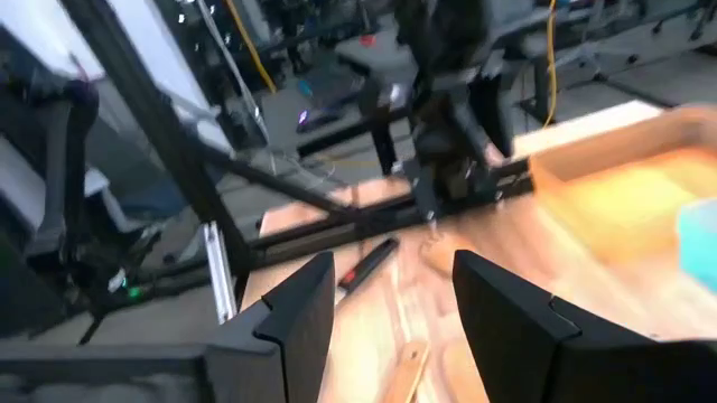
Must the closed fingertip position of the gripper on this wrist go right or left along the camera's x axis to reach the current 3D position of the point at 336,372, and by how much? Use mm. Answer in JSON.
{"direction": "left", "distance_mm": 41}

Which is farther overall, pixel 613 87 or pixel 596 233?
pixel 613 87

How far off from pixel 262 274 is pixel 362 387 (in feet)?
0.868

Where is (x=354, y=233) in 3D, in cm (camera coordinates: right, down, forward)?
(-1.6, 5.0, 57.5)

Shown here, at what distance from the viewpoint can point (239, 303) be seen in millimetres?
533

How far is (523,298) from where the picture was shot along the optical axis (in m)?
0.072

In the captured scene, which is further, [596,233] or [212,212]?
[212,212]

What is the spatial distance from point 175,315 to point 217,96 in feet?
11.013

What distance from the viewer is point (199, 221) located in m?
0.526

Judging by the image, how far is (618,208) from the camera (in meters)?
0.481

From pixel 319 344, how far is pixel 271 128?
0.986 meters

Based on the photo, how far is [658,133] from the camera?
533mm

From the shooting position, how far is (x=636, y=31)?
3358 millimetres

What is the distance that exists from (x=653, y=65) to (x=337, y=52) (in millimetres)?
2799

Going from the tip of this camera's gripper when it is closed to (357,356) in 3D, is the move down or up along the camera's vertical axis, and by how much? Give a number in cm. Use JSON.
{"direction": "down", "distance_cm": 15.5}

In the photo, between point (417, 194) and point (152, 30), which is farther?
point (152, 30)

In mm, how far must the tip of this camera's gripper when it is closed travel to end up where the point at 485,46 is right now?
253

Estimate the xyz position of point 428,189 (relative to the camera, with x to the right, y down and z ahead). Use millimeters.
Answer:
(104, -20, 595)

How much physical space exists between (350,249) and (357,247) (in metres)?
0.013

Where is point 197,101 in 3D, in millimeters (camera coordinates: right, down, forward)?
(-1554, -937, 3359)

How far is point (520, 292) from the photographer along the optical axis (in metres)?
0.076

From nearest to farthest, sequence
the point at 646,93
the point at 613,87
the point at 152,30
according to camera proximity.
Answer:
1. the point at 646,93
2. the point at 613,87
3. the point at 152,30

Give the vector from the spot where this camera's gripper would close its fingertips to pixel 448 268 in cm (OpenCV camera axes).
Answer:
(9.9, 6.8, 36.2)

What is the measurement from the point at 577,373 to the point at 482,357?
34 millimetres

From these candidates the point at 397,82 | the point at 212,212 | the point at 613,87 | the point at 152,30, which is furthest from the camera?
the point at 152,30

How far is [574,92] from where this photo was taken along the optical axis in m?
2.805

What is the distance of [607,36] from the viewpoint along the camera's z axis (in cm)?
323.1
